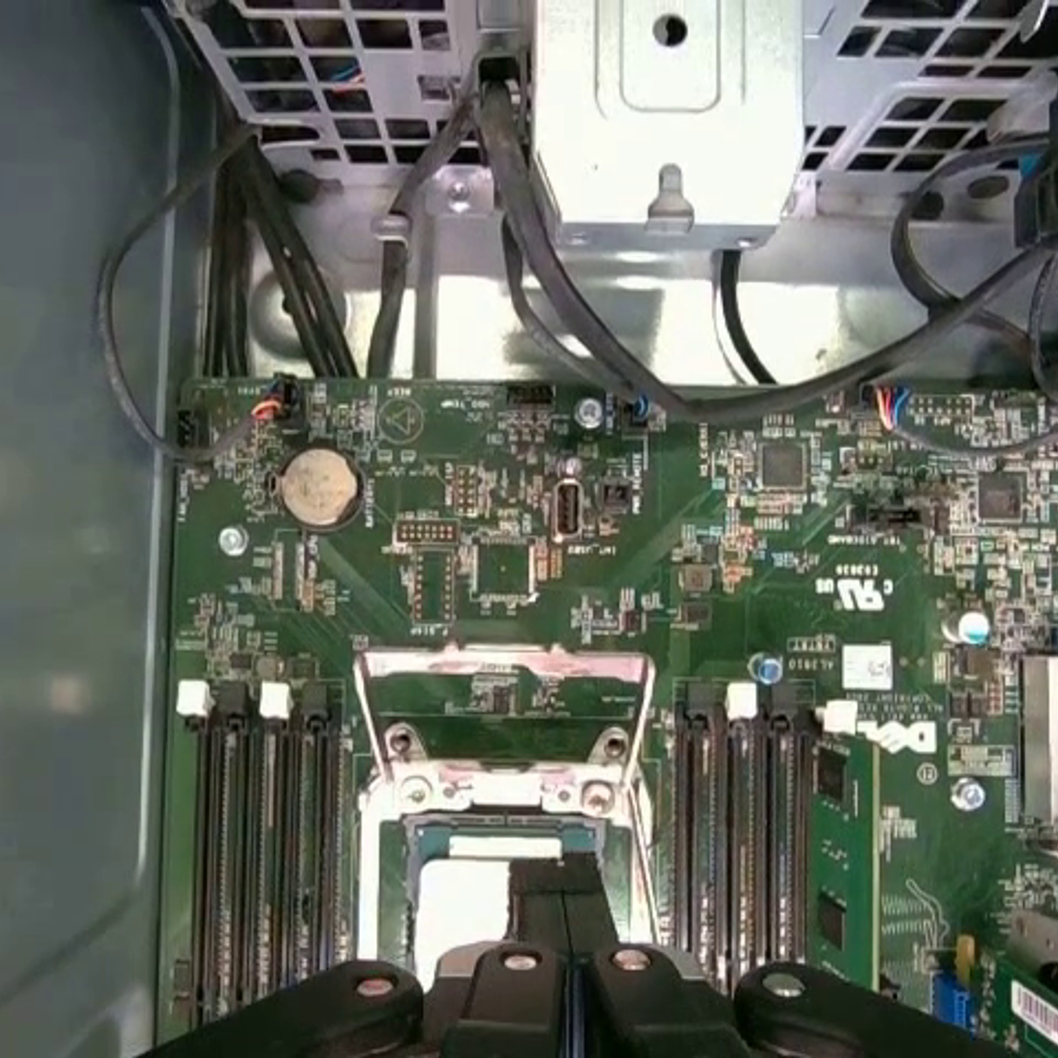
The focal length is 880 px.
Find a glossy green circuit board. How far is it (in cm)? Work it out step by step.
Location: (640, 560)
Endpoints: (179, 709), (1023, 709)
Size in pixels = 1023 - 179 = 844 px
Physical size ≈ 21.7 cm
Depth = focal length * physical size / size in pixels = 880 * 21.7 / 844 = 22.6 cm
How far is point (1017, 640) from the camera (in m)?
0.23
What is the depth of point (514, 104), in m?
0.17
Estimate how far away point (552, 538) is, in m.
0.23
